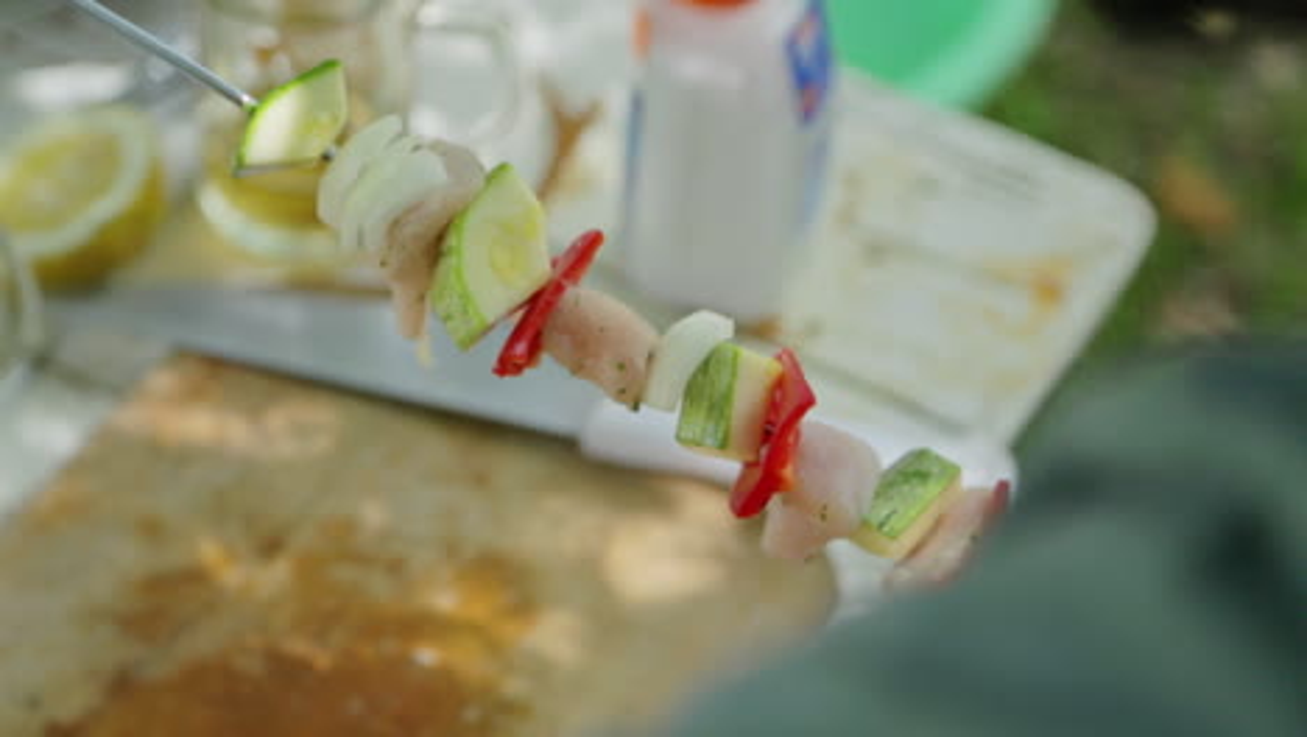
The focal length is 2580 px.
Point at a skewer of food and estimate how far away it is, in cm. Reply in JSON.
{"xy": [604, 341], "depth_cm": 68.8}
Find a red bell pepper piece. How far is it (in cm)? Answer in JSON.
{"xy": [774, 442], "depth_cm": 67.8}
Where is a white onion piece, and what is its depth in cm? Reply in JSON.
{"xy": [372, 191], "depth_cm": 67.9}
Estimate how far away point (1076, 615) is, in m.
0.40
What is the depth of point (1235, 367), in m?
0.41
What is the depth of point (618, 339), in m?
0.69
